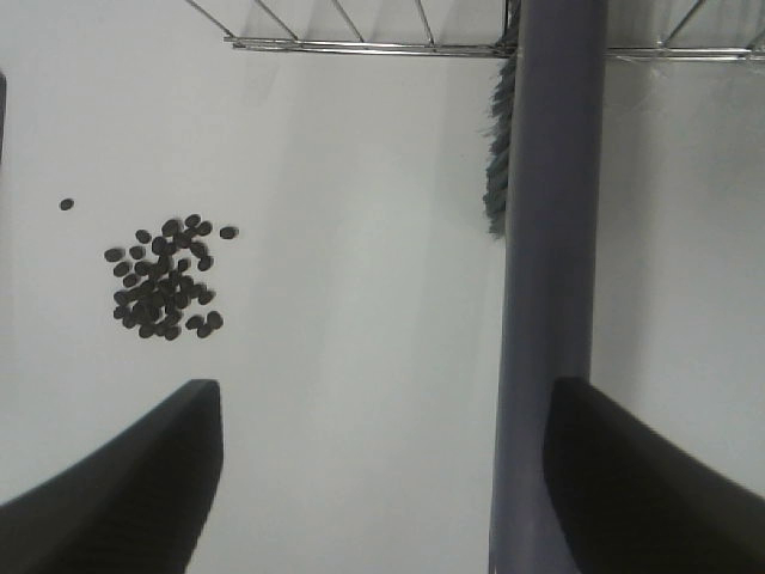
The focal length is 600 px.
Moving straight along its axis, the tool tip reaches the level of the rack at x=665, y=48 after 208 mm.
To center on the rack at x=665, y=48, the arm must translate right.
